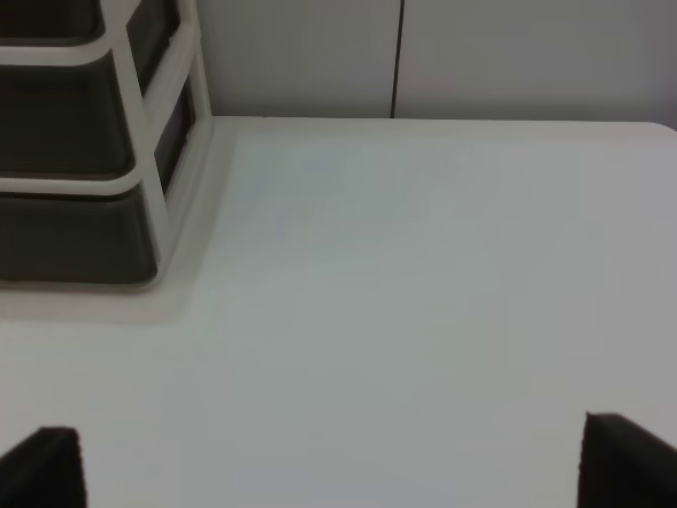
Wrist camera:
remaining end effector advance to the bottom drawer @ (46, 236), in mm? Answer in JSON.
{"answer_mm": 334}
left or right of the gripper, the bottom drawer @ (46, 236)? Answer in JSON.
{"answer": "left"}
